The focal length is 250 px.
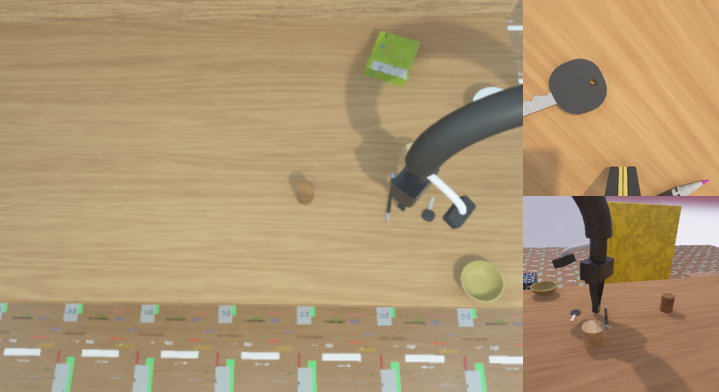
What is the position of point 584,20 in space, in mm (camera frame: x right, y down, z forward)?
(-18, -37, 122)

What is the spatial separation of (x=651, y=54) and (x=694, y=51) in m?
0.022

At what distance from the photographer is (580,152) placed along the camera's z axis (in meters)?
0.146

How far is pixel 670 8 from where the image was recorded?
4.70 inches

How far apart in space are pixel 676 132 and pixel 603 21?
0.237 feet

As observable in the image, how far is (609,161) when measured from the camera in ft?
0.486

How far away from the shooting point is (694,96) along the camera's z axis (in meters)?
0.134

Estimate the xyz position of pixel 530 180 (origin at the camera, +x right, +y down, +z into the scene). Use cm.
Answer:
(-5.4, 4.9, 15.3)

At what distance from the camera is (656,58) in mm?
127

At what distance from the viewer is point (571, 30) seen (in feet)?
0.404

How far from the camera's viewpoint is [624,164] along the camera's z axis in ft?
0.488

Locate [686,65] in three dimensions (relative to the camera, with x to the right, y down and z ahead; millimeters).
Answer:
(34, -17, 128)

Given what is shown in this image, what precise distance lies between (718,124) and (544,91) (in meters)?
0.097

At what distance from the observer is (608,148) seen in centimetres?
14.5

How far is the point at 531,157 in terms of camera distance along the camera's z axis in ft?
0.484
